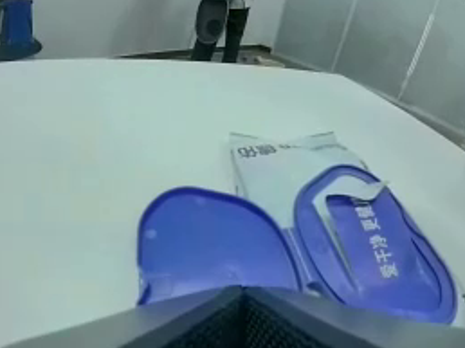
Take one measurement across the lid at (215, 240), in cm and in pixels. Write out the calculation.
Real size ≈ 7.7 cm
Edge pixels: (138, 248), (281, 234)
Apparent size = sqrt((281 - 138)^2 + (248 - 234)^2) = 144 px
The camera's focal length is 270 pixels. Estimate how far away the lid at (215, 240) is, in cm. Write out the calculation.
Depth = focal length * real size / apparent size = 270 * 7.7 / 144 = 14.4 cm
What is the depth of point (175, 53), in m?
3.205
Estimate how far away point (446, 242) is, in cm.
18.5
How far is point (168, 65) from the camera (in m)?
0.397
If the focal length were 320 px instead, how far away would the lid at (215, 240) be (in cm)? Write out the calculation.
Depth = focal length * real size / apparent size = 320 * 7.7 / 144 = 17.1 cm
